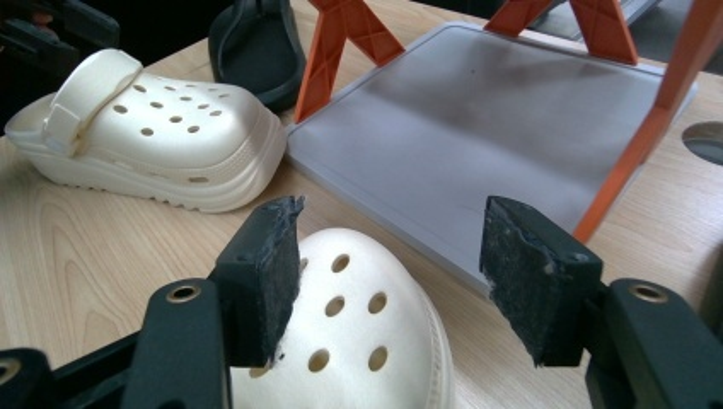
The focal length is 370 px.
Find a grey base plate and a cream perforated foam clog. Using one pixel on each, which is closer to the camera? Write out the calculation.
Grey base plate: pixel (493, 115), depth ≈ 30.0 cm
Cream perforated foam clog: pixel (137, 133), depth ≈ 25.6 cm
Comparison: 25.6 < 30.0
Closer: cream perforated foam clog
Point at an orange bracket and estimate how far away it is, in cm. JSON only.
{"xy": [350, 21], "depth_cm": 31.3}
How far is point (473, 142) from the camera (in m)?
0.283
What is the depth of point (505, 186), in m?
0.249
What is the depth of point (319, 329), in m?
0.143
